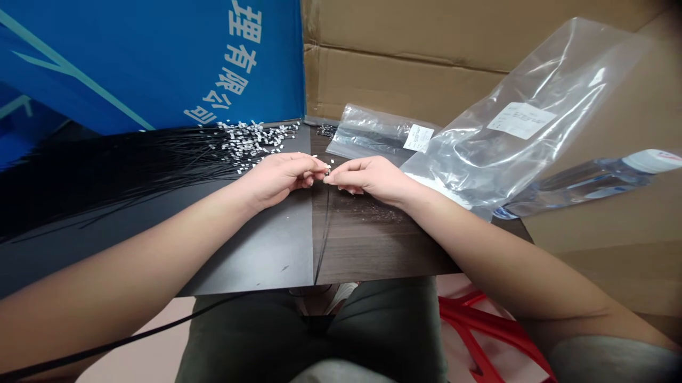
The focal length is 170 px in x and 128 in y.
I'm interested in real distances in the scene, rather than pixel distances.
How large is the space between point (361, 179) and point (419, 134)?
9.99 inches

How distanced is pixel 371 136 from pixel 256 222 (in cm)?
32.3

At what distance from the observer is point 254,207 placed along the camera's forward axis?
0.224m

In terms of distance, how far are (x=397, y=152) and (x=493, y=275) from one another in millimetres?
311

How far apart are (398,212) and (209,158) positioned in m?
0.377

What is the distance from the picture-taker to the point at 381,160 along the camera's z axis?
0.235 m

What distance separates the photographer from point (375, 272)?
23.7cm

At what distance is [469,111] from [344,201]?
1.069 feet

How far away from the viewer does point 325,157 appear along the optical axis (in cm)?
37.0

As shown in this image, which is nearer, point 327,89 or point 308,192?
point 308,192

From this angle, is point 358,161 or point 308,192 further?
point 308,192

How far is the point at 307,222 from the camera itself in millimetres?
273

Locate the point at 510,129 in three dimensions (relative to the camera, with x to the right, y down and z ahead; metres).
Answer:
(0.277, -0.131, 0.266)

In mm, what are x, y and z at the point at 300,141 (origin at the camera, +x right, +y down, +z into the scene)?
(-80, -156, 394)

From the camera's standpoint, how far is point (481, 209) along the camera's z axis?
0.935 feet

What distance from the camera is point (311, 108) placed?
384 mm

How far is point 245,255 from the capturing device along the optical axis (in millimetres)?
236

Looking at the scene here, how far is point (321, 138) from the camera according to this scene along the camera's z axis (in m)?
0.415

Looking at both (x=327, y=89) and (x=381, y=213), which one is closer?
(x=381, y=213)

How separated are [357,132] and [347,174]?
0.684 ft

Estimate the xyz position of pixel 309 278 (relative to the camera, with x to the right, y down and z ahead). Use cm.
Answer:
(-3.3, 14.9, 22.4)
